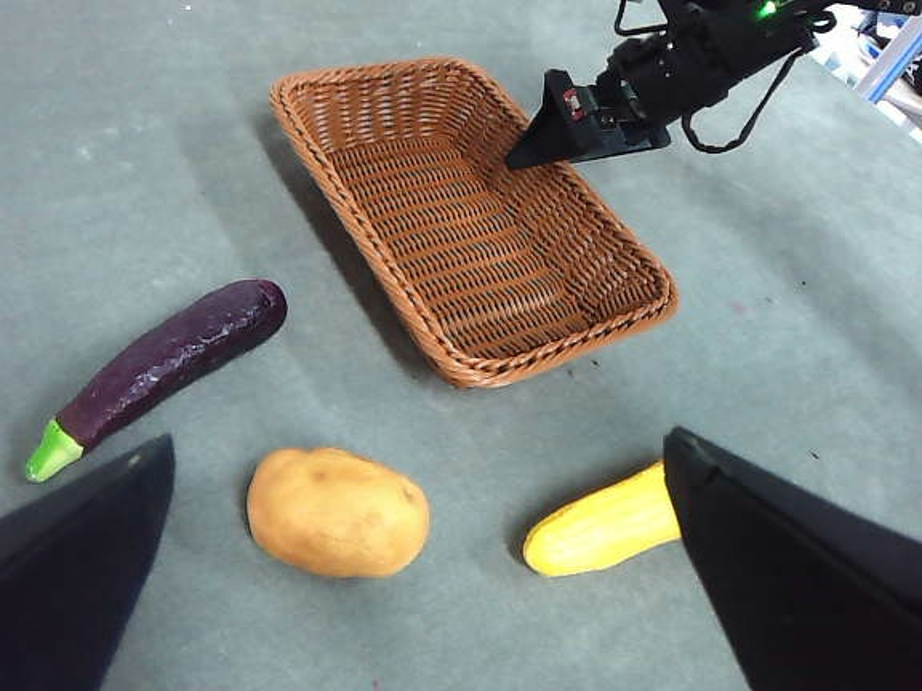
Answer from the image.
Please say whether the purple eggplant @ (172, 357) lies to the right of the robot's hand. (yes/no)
No
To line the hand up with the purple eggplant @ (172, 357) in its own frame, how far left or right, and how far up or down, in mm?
Left by 139 millimetres, then down by 95 millimetres
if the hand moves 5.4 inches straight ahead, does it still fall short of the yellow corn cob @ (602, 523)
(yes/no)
Yes
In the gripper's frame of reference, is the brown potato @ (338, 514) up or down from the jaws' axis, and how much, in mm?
Down by 142 millimetres
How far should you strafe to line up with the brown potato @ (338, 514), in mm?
Left by 40 millimetres
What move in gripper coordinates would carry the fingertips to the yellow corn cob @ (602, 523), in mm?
Right by 99 millimetres, then down by 179 millimetres, then forward by 218 millimetres
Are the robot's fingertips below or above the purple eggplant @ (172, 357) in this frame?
Below
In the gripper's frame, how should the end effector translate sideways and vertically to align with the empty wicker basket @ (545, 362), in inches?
Right by 2.9 inches, then down by 4.3 inches
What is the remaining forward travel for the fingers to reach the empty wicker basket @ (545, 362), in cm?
About 27.6 centimetres
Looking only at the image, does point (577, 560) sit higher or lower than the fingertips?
Lower
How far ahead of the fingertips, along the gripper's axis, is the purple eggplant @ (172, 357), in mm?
About 254 millimetres
